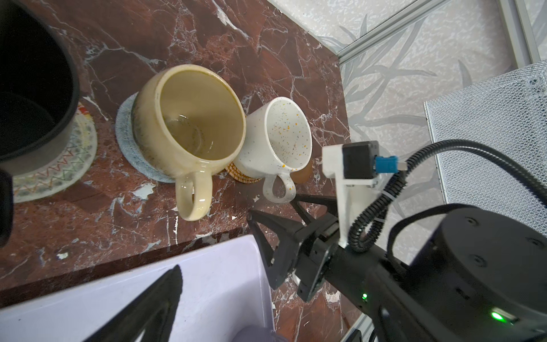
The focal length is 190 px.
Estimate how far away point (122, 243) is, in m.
0.195
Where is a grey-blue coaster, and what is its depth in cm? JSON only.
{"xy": [124, 126], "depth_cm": 20.5}
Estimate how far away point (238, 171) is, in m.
0.296
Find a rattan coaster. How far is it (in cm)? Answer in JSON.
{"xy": [240, 177], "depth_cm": 29.7}
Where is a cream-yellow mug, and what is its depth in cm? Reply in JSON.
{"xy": [187, 113], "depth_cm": 23.1}
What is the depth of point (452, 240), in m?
0.110
